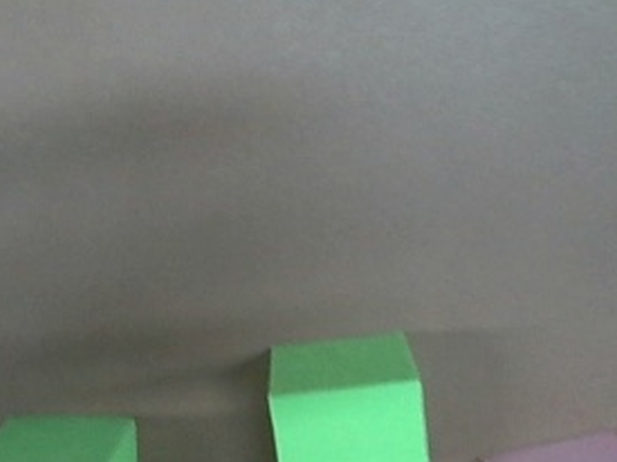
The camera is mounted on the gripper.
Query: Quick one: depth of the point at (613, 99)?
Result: around 37.9 cm
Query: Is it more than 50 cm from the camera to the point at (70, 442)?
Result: no
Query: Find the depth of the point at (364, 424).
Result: around 34.4 cm
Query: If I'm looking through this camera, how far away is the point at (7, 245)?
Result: around 38.8 cm
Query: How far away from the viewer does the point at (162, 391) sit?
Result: around 40.3 cm
